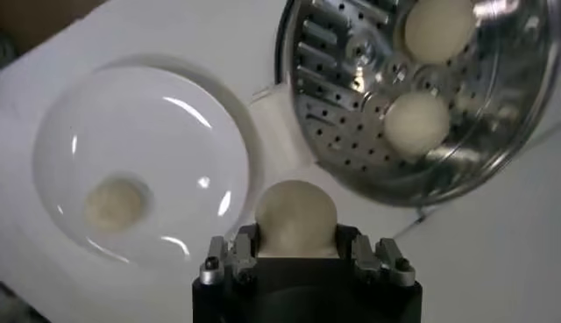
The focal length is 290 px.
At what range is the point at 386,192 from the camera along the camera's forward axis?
326 mm

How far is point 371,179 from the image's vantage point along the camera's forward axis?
368 millimetres

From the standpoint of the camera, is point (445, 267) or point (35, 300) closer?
point (35, 300)

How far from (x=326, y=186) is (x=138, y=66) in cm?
36.1

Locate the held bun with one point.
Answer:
[294,215]

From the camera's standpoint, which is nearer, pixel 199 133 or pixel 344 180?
pixel 344 180

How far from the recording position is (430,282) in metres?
0.608

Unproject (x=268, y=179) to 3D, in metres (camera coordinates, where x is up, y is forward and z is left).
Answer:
(-0.025, 0.504, 0.026)

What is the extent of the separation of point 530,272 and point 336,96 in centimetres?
66.4

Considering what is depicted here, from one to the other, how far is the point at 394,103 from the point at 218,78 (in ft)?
0.867

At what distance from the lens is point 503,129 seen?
1.083ft

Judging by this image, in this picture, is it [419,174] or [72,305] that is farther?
[72,305]

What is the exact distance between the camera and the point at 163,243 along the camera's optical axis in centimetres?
49.6

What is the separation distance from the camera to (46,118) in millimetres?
414

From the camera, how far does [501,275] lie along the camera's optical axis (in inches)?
25.07

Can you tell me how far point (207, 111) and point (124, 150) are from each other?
0.145 m

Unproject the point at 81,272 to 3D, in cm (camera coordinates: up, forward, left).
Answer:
(-18.2, 48.7, 34.1)

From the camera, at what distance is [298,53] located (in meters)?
0.327
